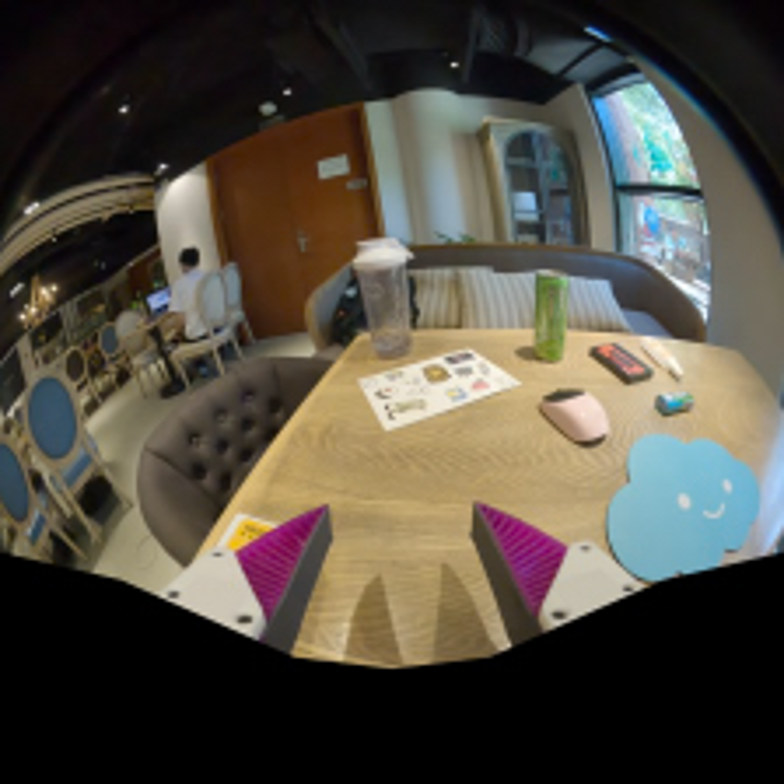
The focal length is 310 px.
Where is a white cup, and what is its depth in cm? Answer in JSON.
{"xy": [383, 295], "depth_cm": 50.4}
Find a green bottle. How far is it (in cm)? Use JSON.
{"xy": [551, 313], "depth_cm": 43.8}
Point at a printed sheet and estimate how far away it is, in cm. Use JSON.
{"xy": [439, 386], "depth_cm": 46.0}
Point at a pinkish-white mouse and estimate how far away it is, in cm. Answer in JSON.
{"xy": [579, 418], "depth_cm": 31.3}
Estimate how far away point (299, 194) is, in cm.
258.4
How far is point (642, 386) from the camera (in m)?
0.37
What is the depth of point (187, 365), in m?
2.40
